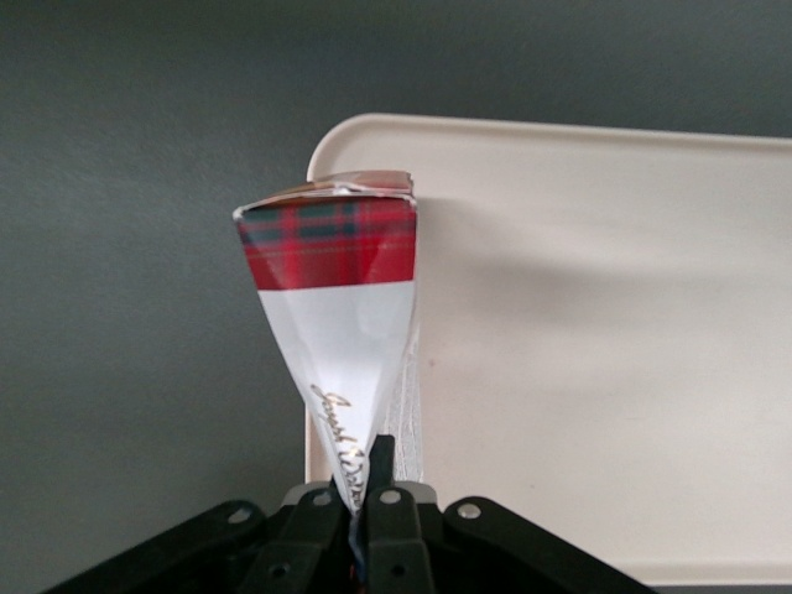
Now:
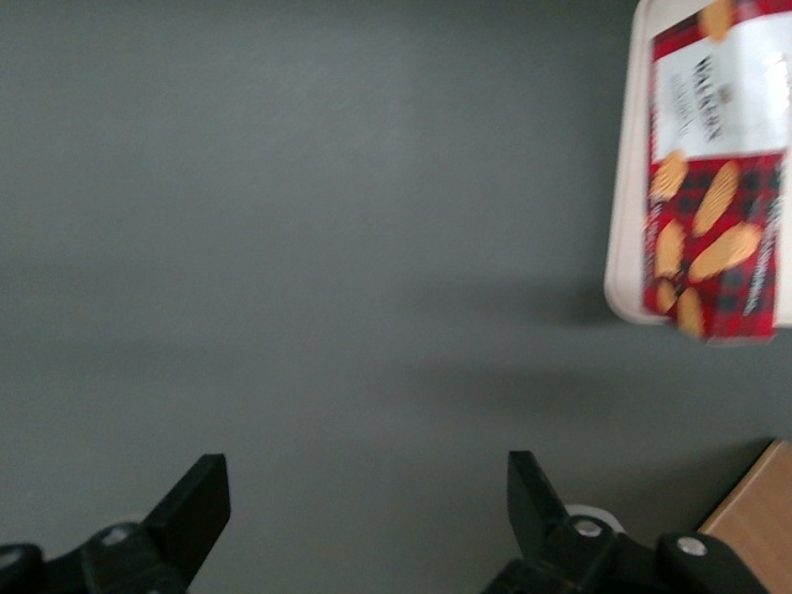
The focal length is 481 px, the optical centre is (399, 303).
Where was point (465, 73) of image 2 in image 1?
[74, 242]
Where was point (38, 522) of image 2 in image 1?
out of view
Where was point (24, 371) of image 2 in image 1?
out of view
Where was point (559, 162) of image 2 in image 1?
[232, 368]
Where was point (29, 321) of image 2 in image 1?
out of view
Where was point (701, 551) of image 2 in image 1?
on the gripper
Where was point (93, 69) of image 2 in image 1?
out of view
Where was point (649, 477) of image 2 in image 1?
out of view
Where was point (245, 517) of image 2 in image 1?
out of view
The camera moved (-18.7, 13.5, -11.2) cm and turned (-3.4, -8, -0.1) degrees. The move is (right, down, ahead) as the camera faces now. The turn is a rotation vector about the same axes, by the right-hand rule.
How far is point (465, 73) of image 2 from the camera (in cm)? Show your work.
Same point in image 1: (74, 242)
Lens distortion: small
With the camera's turn undone = (74, 242) rotated by (3.4, 8, 0.1) degrees = (162, 218)
Parallax in x = 162 - 465 = -303 px
Pixels from centre = 162 - 399 = -237 px
Depth = (focal length · move right - pixels from centre · move ahead) / parallax = (481 · (-18.7) - (-237) · (-11.2)) / (-303) = (-8994.7 - 2654.4) / (-303) = -11649.1 / (-303) = 38.4 cm
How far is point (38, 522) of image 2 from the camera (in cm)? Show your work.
Same point in image 1: out of view, so can't triangulate
Depth by eye ≈ 52.2 cm
